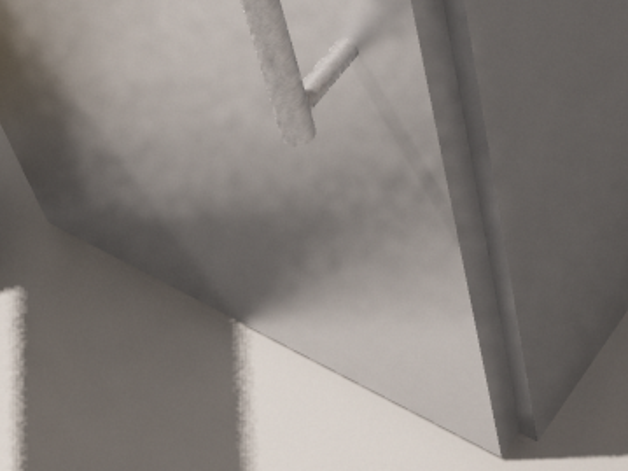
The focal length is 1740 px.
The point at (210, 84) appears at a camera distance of 61.7 cm.
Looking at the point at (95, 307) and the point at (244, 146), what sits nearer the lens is the point at (244, 146).
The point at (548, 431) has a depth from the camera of 71.2 cm.
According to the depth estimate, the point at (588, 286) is 69.0 cm from the camera.
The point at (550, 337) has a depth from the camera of 67.7 cm.
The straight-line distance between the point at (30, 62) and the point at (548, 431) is 25.6 cm.
